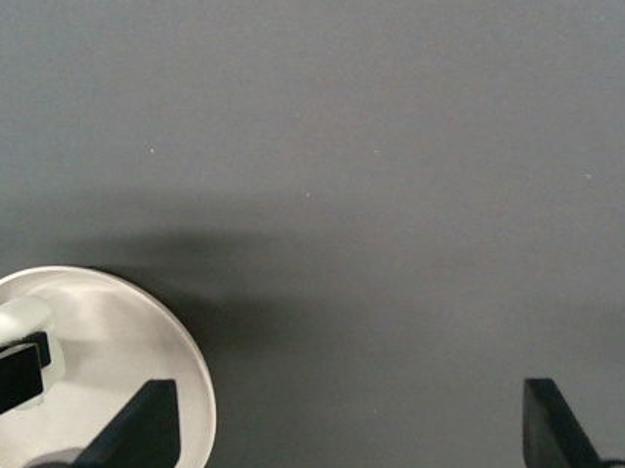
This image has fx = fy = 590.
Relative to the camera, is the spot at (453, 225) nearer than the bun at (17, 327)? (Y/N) Y
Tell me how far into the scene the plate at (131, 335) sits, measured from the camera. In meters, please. 0.443 m from the camera.
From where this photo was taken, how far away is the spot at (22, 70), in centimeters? Somewhere near 40.8 cm.
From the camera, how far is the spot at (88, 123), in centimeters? The depth is 40.8 cm.
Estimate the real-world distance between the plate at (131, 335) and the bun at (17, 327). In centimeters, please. roughly 7.4 cm
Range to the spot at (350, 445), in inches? It's 17.3 in away.
